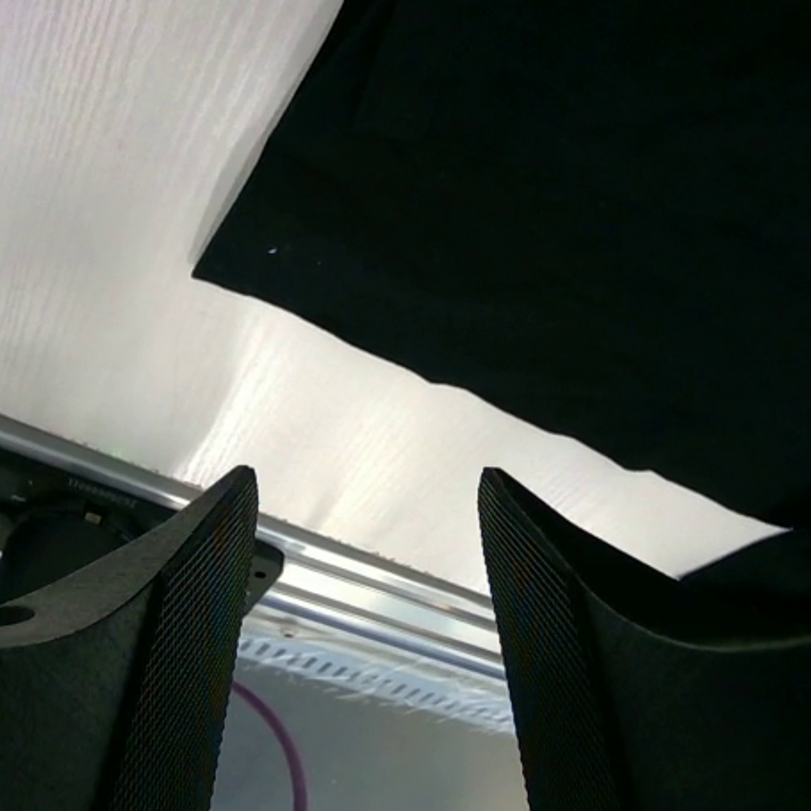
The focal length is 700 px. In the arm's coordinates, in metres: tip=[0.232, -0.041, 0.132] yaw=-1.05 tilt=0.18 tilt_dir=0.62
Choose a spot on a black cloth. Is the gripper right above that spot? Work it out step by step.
Black cloth: pixel (635, 205)
Spot straight below the gripper: (374, 227)
Error right in the picture ≈ 0.087 m
Error up in the picture ≈ 0.010 m
Picture right, in the arm's axes = (cos(yaw), sin(yaw)) = (cos(-1.05), sin(-1.05)) = (0.498, -0.867)
Picture up, in the arm's axes = (-sin(yaw), cos(yaw)) = (0.867, 0.498)
Move = error right × picture right + error up × picture up = 0.087 × (0.498, -0.867) + 0.010 × (0.867, 0.498) = (0.052, -0.070) m
Target = tip + move = (0.232, -0.041) + (0.052, -0.070) = (0.284, -0.111) m
Distance to move = √(0.052² + (-0.070)²) = 0.087 m
Lined up (within 0.02 m)? 0.087 ≥ 0.02, so no
